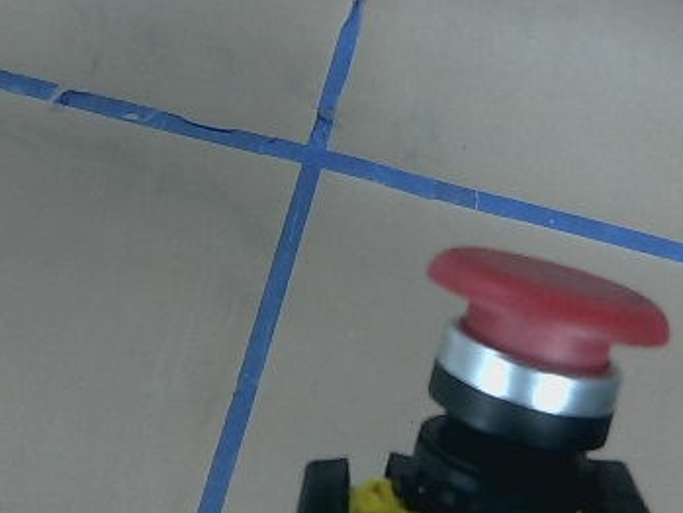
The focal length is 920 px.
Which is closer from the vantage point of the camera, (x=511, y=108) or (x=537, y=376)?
(x=537, y=376)

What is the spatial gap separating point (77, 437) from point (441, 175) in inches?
8.22

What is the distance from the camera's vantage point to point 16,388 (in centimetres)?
43.3

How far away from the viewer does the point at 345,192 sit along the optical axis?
45.2 cm

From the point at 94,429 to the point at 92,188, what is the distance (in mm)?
114

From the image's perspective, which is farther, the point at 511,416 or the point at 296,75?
the point at 296,75

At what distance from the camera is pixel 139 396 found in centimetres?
43.0

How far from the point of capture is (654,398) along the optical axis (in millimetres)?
430

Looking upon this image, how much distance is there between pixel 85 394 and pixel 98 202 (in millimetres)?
91

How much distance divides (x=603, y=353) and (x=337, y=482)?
47 mm

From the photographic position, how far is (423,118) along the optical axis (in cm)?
46.1

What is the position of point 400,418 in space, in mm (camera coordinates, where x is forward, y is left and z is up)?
(426, -27, -74)

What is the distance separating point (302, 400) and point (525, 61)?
20.6 cm

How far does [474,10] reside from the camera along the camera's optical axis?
475 millimetres

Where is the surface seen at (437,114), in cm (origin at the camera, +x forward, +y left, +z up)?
(46.2, -4.9, 7.2)

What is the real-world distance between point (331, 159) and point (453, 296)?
0.298ft

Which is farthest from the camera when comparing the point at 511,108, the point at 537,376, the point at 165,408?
the point at 511,108

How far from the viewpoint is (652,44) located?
18.55 inches

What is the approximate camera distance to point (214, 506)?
418mm

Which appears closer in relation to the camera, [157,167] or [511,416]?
[511,416]

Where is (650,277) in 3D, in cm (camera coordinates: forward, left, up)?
(44.3, -15.2, -1.0)

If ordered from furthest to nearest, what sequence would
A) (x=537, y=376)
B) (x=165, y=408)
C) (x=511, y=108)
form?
(x=511, y=108) → (x=165, y=408) → (x=537, y=376)

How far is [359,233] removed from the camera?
44.7 centimetres
